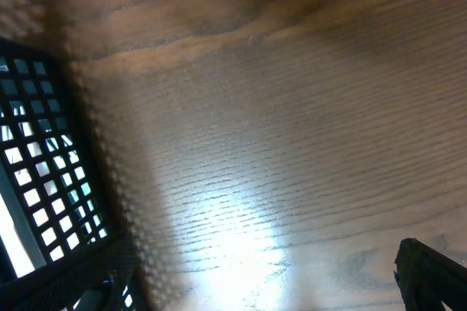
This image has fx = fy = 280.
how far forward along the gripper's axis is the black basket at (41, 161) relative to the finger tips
7.5 cm.
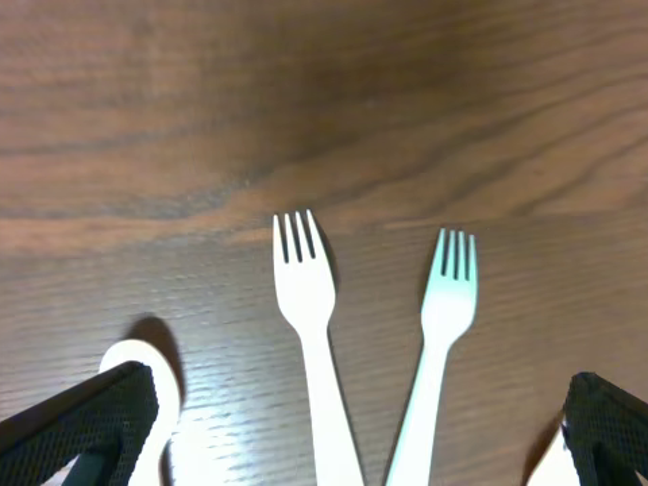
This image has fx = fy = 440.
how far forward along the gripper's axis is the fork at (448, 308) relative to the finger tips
10.3 cm.
